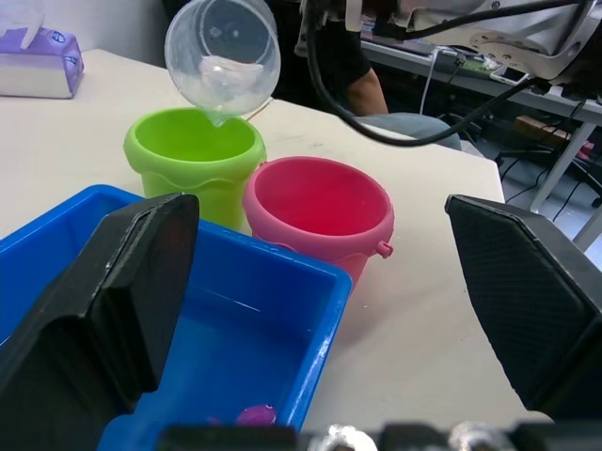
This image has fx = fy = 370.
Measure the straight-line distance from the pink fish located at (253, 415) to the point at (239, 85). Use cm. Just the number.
23.9
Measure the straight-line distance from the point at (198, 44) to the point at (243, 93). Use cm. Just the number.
5.2
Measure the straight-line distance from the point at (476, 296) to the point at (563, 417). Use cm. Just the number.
2.9
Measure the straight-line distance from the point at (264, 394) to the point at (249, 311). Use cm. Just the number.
5.6
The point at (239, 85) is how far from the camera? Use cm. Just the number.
29.8
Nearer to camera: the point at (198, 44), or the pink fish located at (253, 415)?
pink fish located at (253, 415)
